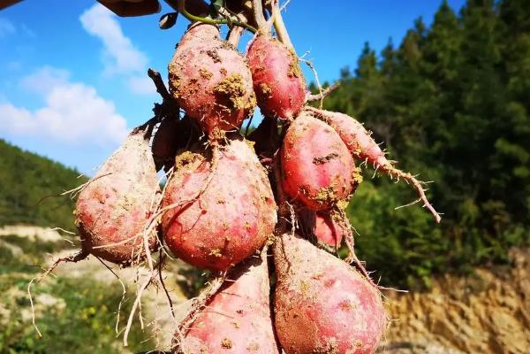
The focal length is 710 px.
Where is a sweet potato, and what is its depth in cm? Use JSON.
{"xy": [368, 150], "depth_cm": 68.5}
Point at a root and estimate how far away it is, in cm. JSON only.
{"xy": [196, 310], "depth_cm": 60.6}
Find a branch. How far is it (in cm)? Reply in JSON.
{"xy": [321, 94], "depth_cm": 68.7}
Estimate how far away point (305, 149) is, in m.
0.617
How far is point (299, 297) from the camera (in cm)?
60.0
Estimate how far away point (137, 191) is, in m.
0.612
